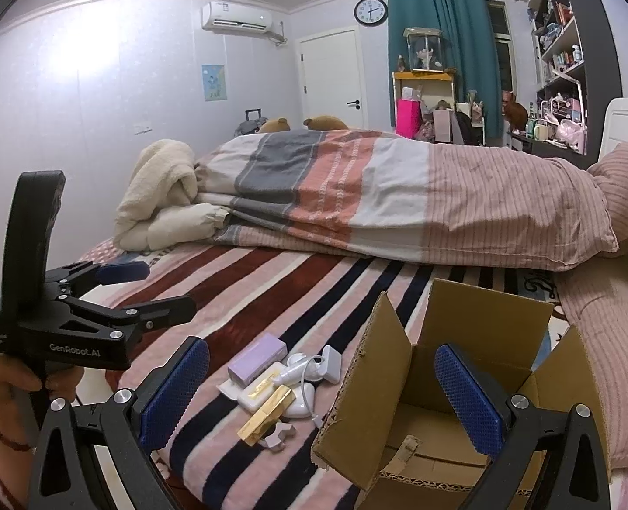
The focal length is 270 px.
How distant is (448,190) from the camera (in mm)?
504

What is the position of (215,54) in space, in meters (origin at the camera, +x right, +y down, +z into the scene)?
(-1.012, -2.050, 2.046)

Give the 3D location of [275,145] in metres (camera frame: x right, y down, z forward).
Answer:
(-0.117, -0.327, 0.754)

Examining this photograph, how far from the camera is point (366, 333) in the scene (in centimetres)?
17.9

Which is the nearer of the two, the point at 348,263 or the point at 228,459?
the point at 228,459

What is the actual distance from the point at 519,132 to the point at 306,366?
2.320 m

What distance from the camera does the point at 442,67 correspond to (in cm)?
190.7

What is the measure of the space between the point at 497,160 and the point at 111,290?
3.308 feet

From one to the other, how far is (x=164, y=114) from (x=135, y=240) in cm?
184.4

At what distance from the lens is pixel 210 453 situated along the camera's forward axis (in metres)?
0.240

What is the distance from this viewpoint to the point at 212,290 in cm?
53.8

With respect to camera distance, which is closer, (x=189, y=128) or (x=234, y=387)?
(x=234, y=387)

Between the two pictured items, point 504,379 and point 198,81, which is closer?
point 504,379

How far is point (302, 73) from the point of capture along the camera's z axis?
117.42 inches

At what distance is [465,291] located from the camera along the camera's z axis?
214mm

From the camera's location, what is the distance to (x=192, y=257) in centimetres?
68.0

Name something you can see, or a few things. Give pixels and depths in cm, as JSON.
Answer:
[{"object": "purple box", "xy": [257, 358], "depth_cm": 34.9}]

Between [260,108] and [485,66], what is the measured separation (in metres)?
2.484
